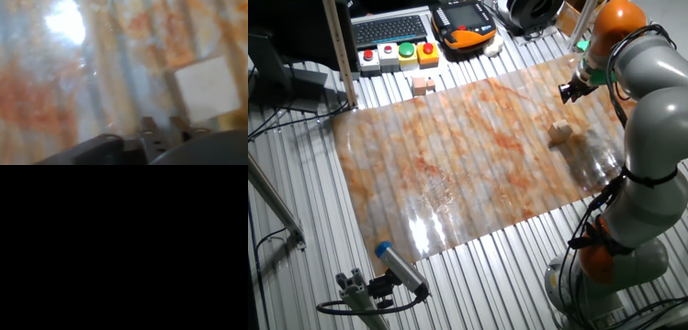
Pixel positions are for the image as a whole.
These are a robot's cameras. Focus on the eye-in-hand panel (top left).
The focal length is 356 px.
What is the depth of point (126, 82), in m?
0.444
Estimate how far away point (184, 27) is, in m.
0.452
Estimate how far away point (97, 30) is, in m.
0.449
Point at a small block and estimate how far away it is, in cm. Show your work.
Pixel: (207, 87)
Opposite edges: (199, 62), (217, 115)
Size in pixels = sqrt((217 - 199)**2 + (115 - 62)**2) = 56 px
True size ~ 5.9 cm
Distance = focal length * true size / size in pixels = 356 * 5.9 / 56 = 37.5 cm
